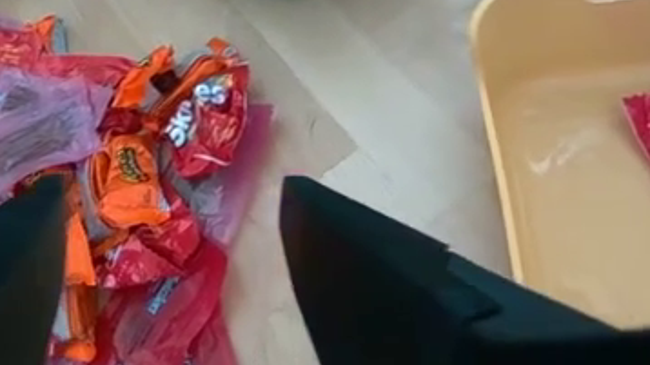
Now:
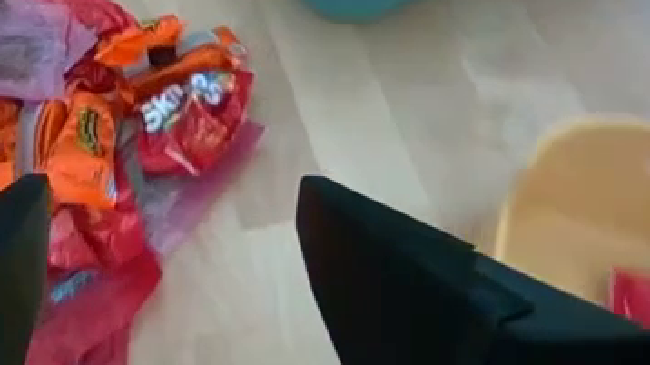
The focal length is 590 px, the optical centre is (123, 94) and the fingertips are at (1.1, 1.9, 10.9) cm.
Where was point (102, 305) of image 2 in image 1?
[191, 303]
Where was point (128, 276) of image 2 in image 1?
[203, 270]
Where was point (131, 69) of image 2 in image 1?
[147, 103]
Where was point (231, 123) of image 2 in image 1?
[237, 112]
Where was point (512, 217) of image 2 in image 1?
[490, 99]
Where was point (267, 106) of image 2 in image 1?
[271, 86]
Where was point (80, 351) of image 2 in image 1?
[185, 346]
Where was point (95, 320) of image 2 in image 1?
[189, 317]
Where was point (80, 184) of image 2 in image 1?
[135, 208]
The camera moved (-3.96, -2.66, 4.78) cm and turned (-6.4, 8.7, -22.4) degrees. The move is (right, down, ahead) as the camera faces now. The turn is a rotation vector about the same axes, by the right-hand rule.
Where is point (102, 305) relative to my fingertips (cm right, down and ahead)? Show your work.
Same point in image 1: (191, 303)
Lens distortion: small
Without the rotation = (191, 303) rotated by (6.4, -8.7, 22.4) degrees = (33, 226)
Parallax in y = 226 - 305 = -79 px
Pixels from centre = 226 - 94 = 132 px
Depth = (focal length · move down - pixels from centre · move ahead) / parallax = (590 · (-2.66) - 132 · 4.78) / (-79) = (-1569.4 - 630.96) / (-79) = -2200.36 / (-79) = 27.9 cm
Right of the camera = (x - centre x) · depth / focal length = (102 - 123) · 27.9 / 590 = -1.0 cm
Down from the camera = (y - centre y) · depth / focal length = (305 - 94) · 27.9 / 590 = 10.0 cm
From the fingertips = (right, down, depth) - fingertips = (-1.0, 10.0, 27.9) - (1.1, 1.9, 10.9) = (-2.1, 8.1, 17.0) cm
Between the fingers? no
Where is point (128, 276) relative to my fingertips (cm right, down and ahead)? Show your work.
Same point in image 1: (203, 270)
Lens distortion: small
Without the rotation = (203, 270) rotated by (6.4, -8.7, 22.4) degrees = (56, 201)
Parallax in y = 201 - 276 = -75 px
Pixels from centre = 201 - 94 = 107 px
Depth = (focal length · move down - pixels from centre · move ahead) / parallax = (590 · (-2.66) - 107 · 4.78) / (-75) = (-1569.4 - 511.46) / (-75) = -2080.86 / (-75) = 27.7 cm
Right of the camera = (x - centre x) · depth / focal length = (128 - 123) · 27.7 / 590 = 0.2 cm
Down from the camera = (y - centre y) · depth / focal length = (276 - 94) · 27.7 / 590 = 8.5 cm
From the fingertips = (right, down, depth) - fingertips = (0.2, 8.5, 27.7) - (1.1, 1.9, 10.9) = (-0.9, 6.6, 16.8) cm
Between the fingers? no
